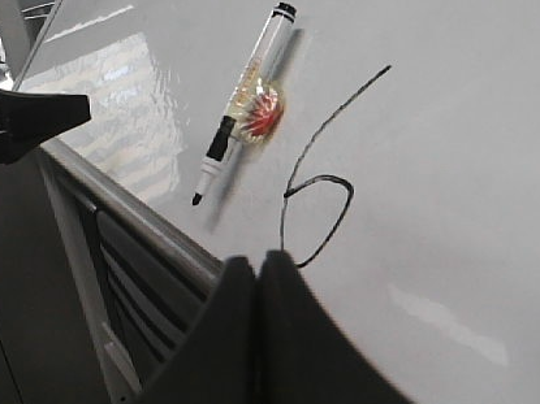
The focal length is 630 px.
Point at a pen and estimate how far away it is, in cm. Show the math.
Location: (254, 98)
Opposite edges: (230, 99), (276, 121)
Size in the image = √((276 - 230)² + (121 - 99)²) = 51 px
Actual size ≈ 3.2 cm
Distance from the camera = focal length · actual size / size in the image = 630 · 3.2 / 51 = 39.5 cm
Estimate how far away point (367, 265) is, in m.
0.296
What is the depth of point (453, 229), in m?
0.268
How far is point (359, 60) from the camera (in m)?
0.357
